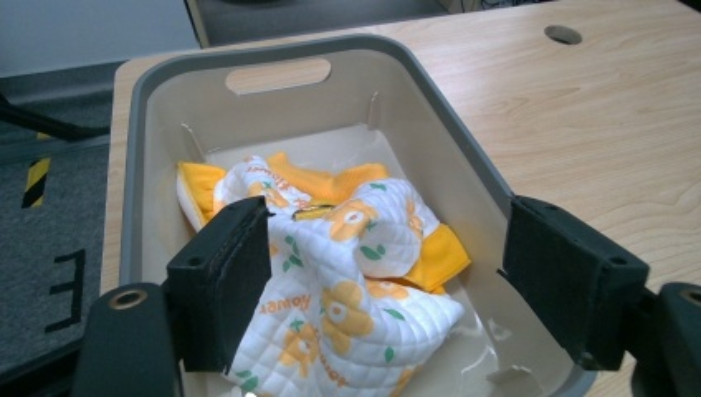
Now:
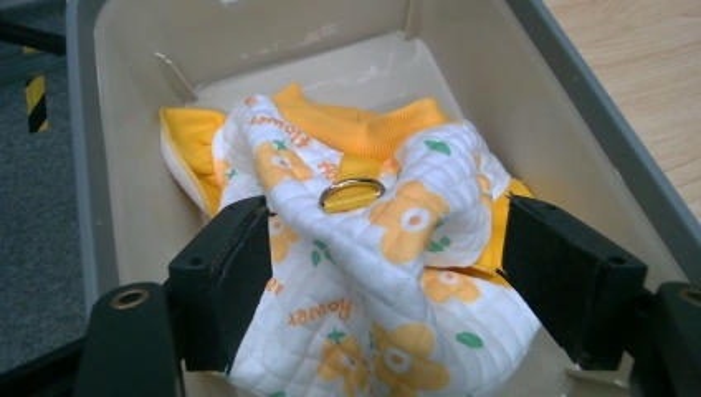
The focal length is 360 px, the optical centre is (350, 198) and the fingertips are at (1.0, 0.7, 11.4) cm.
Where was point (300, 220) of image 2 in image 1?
[277, 226]
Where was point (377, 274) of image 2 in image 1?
[326, 249]
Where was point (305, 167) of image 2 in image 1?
[284, 200]
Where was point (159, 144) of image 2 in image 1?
[175, 186]
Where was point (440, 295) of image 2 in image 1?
[378, 294]
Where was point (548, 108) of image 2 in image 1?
[457, 169]
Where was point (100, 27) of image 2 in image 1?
[151, 99]
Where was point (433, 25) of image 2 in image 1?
[388, 121]
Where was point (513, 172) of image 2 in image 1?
[442, 220]
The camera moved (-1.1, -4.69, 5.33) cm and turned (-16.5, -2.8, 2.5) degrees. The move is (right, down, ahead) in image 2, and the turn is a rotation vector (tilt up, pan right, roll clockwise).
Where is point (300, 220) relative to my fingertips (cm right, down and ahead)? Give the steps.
In image 1: (277, 226)
Lens distortion: small
Corrected for the turn = (277, 226) rotated by (16.5, 2.8, -2.5) degrees = (293, 124)
Parallax in y = 124 - 220 = -96 px
Pixels from centre = 124 - 198 = -74 px
Depth = (focal length * move down - pixels from centre * move ahead) / parallax = (360 * (-4.69) - (-74) * 5.33) / (-96) = (-1688.4 - (-394.42)) / (-96) = -1293.98 / (-96) = 13.5 cm
Right of the camera = (x - centre x) * depth / focal length = (300 - 350) * 13.5 / 360 = -1.9 cm
Down from the camera = (y - centre y) * depth / focal length = (220 - 198) * 13.5 / 360 = 0.8 cm
Offset = (right, down, depth) - fingertips = (-1.9, 0.8, 13.5) - (1.0, 0.7, 11.4) = (-2.9, 0.1, 2.1) cm
If I closed now, would that point be between the fingertips? no
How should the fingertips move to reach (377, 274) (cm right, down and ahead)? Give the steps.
In image 1: (326, 249)
Lens distortion: small
Corrected for the turn = (326, 249) rotated by (16.5, 2.8, -2.5) degrees = (344, 145)
Parallax in y = 145 - 274 = -129 px
Pixels from centre = 145 - 198 = -53 px
Depth = (focal length * move down - pixels from centre * move ahead) / parallax = (360 * (-4.69) - (-53) * 5.33) / (-129) = (-1688.4 - (-282.49)) / (-129) = -1405.91 / (-129) = 10.9 cm
Right of the camera = (x - centre x) * depth / focal length = (377 - 350) * 10.9 / 360 = 0.8 cm
Down from the camera = (y - centre y) * depth / focal length = (274 - 198) * 10.9 / 360 = 2.3 cm
Offset = (right, down, depth) - fingertips = (0.8, 2.3, 10.9) - (1.0, 0.7, 11.4) = (-0.2, 1.6, -0.5) cm
If I closed now, would that point be between the fingertips? maybe
